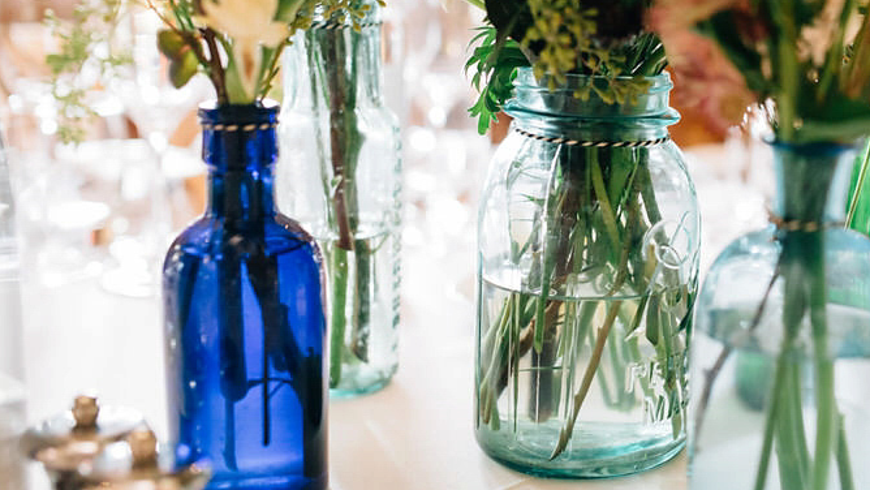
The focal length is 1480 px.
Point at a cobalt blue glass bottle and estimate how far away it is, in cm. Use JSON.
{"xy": [246, 335], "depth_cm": 62.3}
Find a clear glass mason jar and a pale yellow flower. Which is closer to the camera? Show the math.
Clear glass mason jar: pixel (584, 282), depth ≈ 67.3 cm
Pale yellow flower: pixel (248, 13), depth ≈ 55.8 cm
Compare the depths: 55.8 < 67.3
Closer to the camera: pale yellow flower
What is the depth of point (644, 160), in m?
0.680
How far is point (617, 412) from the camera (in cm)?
68.9
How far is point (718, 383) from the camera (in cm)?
56.5
